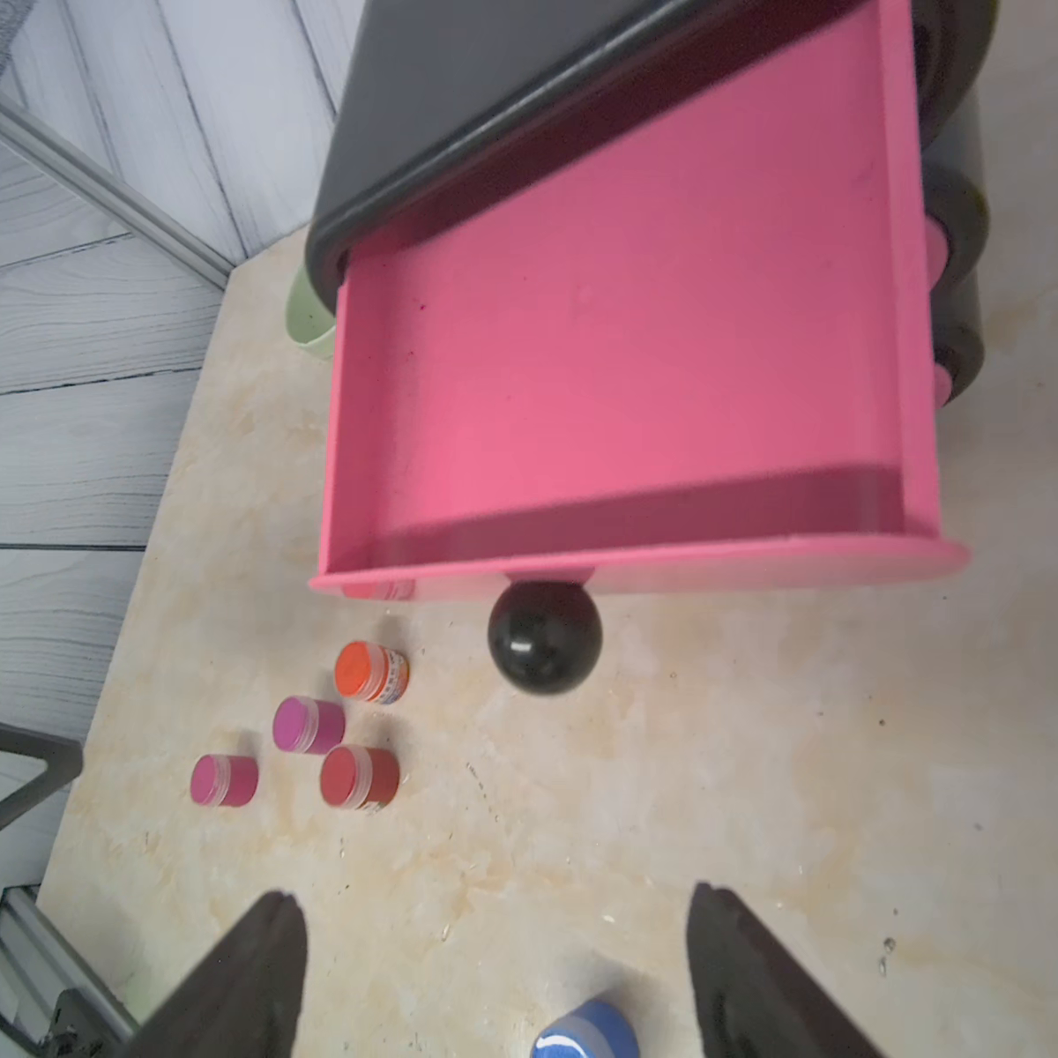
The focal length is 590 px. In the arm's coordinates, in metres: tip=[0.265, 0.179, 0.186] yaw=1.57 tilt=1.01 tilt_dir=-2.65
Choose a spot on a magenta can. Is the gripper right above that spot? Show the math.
Magenta can: pixel (307, 718)
Spot straight below the gripper: (775, 848)
Error right in the picture ≈ -0.254 m
Error up in the picture ≈ 0.058 m
Picture right, in the arm's axes = (cos(yaw), sin(yaw)) = (cos(1.57), sin(1.57)) = (0.001, 1.000)
Picture up, in the arm's axes = (-sin(yaw), cos(yaw)) = (-1.000, 0.001)
Move = error right × picture right + error up × picture up = -0.254 × (0.001, 1.000) + 0.058 × (-1.000, 0.001) = (-0.058, -0.254) m
Target = tip + move = (0.265, 0.179) + (-0.058, -0.254) = (0.207, -0.075) m
Length of the move = √((-0.058)² + (-0.254)²) = 0.261 m
Lined up (within 0.02 m)? 0.261 ≥ 0.02, so no
